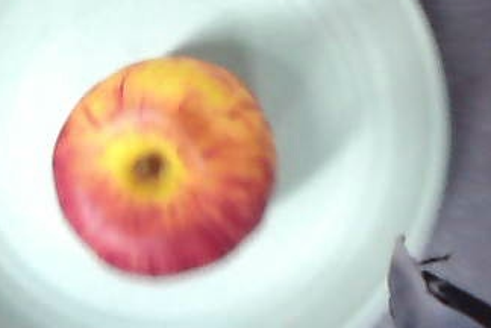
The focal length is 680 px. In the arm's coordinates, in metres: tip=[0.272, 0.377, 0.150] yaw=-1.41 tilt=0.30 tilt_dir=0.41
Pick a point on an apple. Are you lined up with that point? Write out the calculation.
Apple: at (165, 152)
Going straight down, the gripper lands at: (181, 217)
Error right in the image ≈ -0.005 m
Error up in the image ≈ 0.018 m
Image right, in the arm's axes = (cos(yaw), sin(yaw)) = (cos(-1.41), sin(-1.41)) = (0.160, -0.987)
Image up, in the arm's axes = (-sin(yaw), cos(yaw)) = (0.987, 0.160)
Move = error right · image right + error up · image up = -0.005 · (0.160, -0.987) + 0.018 · (0.987, 0.160) = (0.017, 0.008) m
Goal = tip + move = (0.272, 0.377) + (0.017, 0.008) = (0.289, 0.385) m
Length of the move = √(0.017² + 0.008²) = 0.019 m
Lined up (within 0.02 m)? 0.019 < 0.02, so yes
